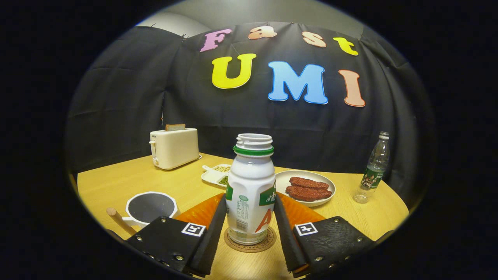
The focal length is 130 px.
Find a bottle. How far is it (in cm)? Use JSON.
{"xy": [251, 188], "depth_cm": 10.4}
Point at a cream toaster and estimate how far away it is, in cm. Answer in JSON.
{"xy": [173, 144], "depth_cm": 48.3}
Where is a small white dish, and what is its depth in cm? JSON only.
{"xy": [284, 175], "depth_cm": 39.2}
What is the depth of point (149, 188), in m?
0.28
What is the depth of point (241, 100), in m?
0.73
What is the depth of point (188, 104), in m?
0.89
